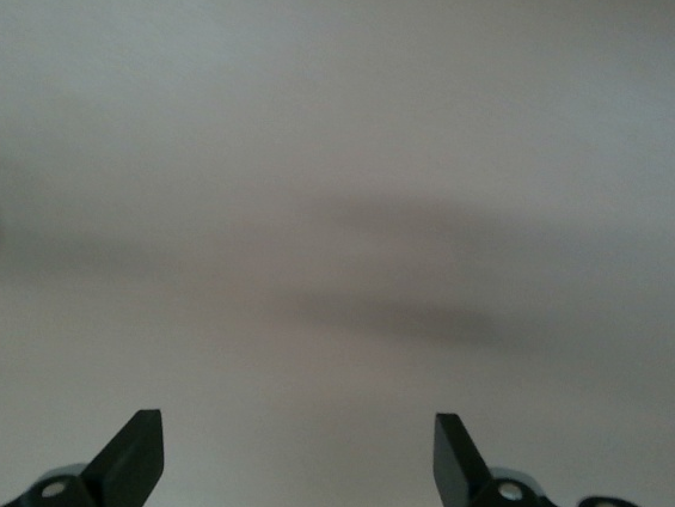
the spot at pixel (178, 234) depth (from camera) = 17 inches
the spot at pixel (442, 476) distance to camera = 5 inches
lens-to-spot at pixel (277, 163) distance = 16 inches
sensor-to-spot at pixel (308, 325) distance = 18 inches
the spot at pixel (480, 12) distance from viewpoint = 15 inches
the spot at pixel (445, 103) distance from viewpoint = 15 inches
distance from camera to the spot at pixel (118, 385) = 18 inches
